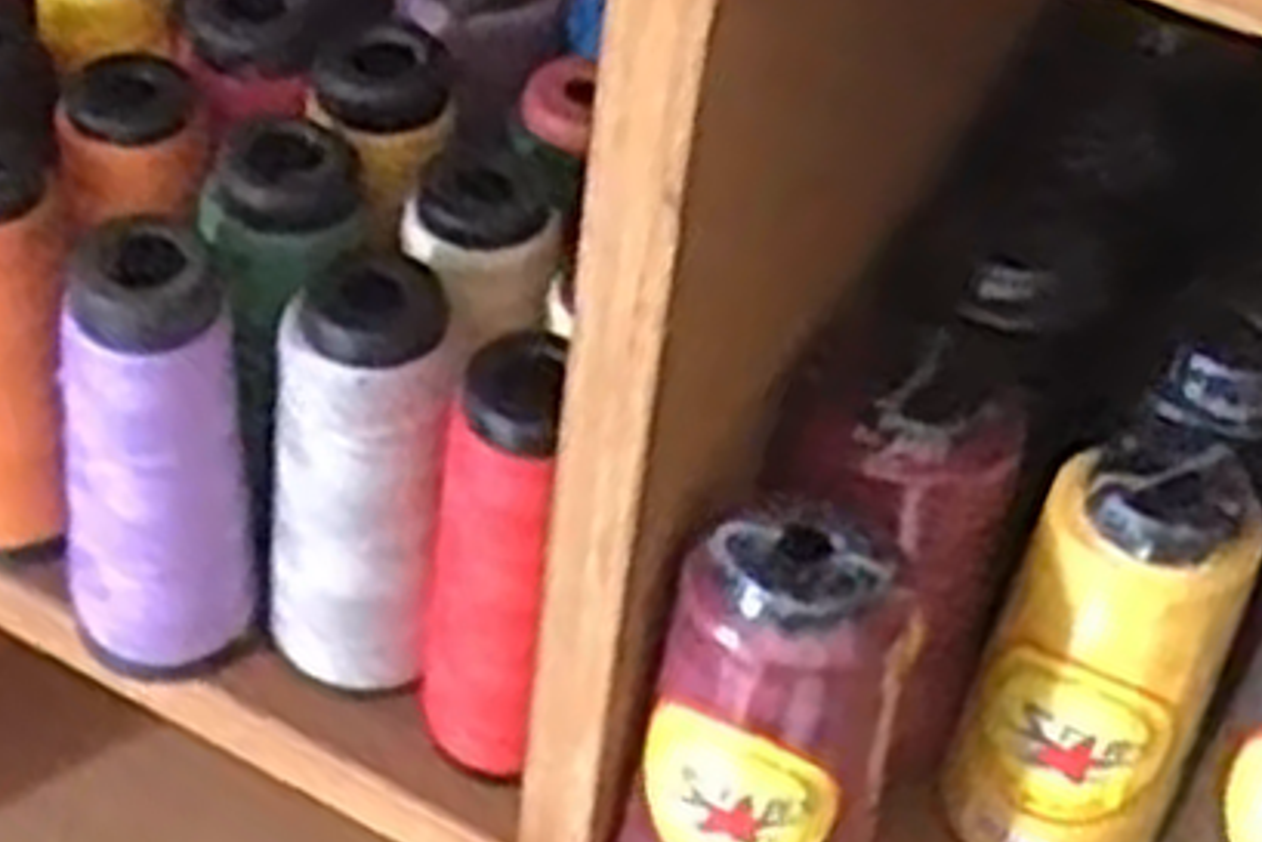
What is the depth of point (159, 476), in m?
0.50
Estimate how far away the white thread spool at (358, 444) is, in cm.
50.7
